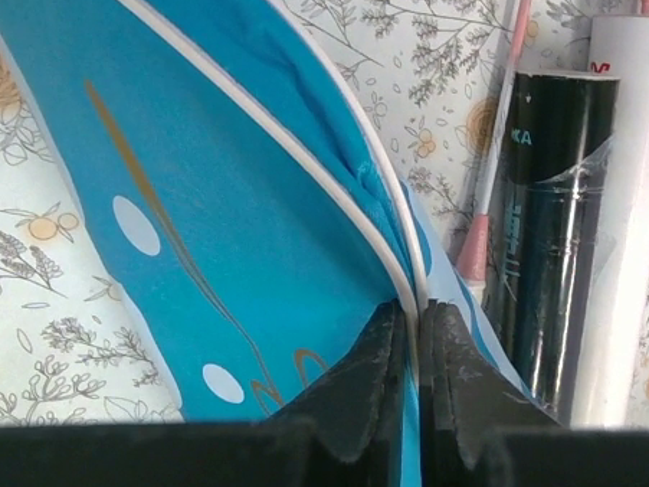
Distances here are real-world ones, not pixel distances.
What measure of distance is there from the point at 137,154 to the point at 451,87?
0.258 m

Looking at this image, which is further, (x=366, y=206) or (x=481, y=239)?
(x=481, y=239)

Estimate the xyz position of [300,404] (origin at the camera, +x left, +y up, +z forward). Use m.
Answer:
(0.003, -0.021, 0.083)

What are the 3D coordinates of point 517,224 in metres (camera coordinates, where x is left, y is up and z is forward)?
(-0.128, 0.013, 0.395)

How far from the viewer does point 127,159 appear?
179mm

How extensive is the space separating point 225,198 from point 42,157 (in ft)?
0.592

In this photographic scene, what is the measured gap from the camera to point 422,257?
0.137 metres

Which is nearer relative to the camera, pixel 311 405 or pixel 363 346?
pixel 311 405

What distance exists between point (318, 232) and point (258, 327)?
49 mm

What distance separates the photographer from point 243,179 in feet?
0.504

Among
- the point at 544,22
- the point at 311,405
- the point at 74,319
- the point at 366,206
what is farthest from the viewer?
the point at 544,22

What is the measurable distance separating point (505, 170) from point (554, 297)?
0.300ft

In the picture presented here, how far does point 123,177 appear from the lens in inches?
7.28

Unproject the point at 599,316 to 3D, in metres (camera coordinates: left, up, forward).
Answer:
(-0.204, -0.054, 0.434)

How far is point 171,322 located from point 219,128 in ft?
0.284

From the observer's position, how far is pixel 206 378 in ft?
0.726

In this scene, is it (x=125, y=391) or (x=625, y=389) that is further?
(x=625, y=389)

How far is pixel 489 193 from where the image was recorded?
0.417m

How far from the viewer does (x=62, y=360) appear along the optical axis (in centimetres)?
33.8

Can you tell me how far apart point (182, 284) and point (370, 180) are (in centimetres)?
8.5

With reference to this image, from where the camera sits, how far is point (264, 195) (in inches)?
5.99

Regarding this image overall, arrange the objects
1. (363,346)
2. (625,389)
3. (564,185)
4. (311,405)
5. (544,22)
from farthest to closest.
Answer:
(625,389) > (544,22) > (564,185) > (363,346) > (311,405)

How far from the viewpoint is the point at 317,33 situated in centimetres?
34.1
